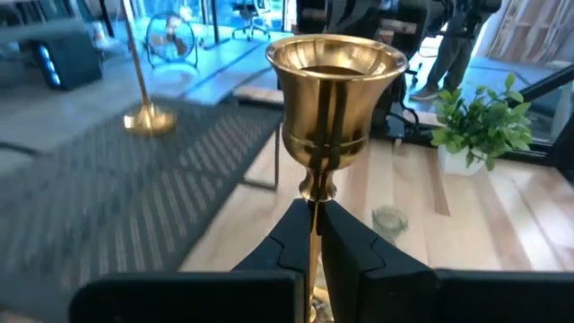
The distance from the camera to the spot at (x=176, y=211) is 0.25 metres.
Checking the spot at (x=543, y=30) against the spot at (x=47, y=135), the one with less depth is the spot at (x=47, y=135).
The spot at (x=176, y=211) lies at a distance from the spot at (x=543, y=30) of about 5.02 metres.
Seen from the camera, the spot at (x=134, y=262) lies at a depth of 0.20 metres.
